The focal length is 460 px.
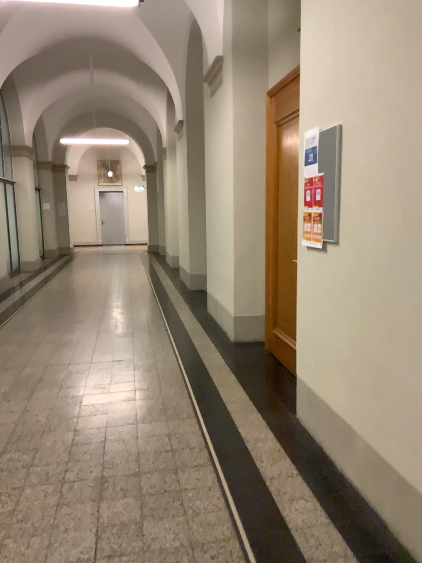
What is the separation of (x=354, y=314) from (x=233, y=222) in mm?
2728

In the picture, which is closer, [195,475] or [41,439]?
[195,475]

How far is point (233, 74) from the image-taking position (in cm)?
474

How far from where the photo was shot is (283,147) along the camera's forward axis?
398 centimetres

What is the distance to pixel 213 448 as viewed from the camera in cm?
277

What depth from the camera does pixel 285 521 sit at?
6.88ft

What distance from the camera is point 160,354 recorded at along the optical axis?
4.55 m

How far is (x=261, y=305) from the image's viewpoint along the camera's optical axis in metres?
4.86

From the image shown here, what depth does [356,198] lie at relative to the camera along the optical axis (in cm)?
224

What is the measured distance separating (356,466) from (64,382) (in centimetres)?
246

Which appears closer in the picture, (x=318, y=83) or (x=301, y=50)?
(x=318, y=83)

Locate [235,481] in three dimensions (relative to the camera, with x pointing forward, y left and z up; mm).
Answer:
(2414, -130, -1072)

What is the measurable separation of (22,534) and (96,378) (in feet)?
6.25

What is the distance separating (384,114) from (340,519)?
1.79 meters

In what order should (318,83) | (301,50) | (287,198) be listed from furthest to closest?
1. (287,198)
2. (301,50)
3. (318,83)

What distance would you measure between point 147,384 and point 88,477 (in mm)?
1318

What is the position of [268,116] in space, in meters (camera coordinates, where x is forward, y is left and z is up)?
(4.31, -0.54, 1.47)

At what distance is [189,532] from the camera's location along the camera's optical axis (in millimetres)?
2055

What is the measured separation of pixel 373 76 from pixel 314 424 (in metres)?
1.97

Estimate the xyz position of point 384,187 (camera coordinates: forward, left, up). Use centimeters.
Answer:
(198, -74, 38)

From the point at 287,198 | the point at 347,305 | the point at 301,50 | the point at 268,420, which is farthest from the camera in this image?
the point at 287,198

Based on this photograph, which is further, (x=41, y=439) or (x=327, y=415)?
(x=41, y=439)

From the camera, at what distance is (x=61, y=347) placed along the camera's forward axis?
4.77 m
